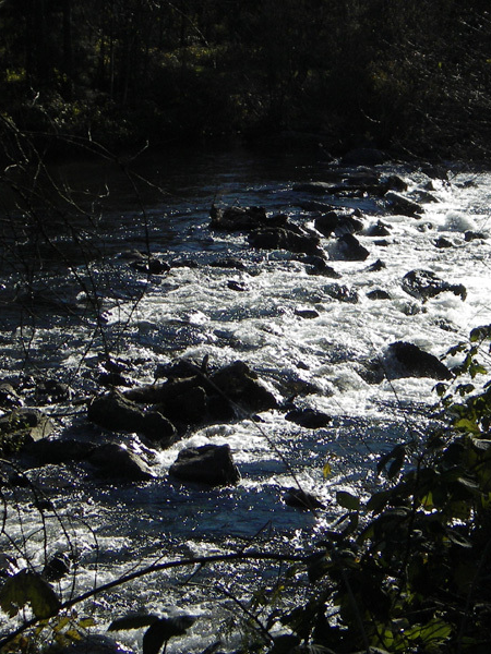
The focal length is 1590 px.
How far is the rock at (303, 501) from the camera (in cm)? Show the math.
Endpoints: (283, 494), (325, 507)
Physical size ≈ 35.4 cm
Size in pixels = √((325 − 283)² + (507 − 494)²) = 44 px
Distance = focal length × physical size ÷ size in pixels = 1590 × 35.4 ÷ 44 = 1279.2 cm
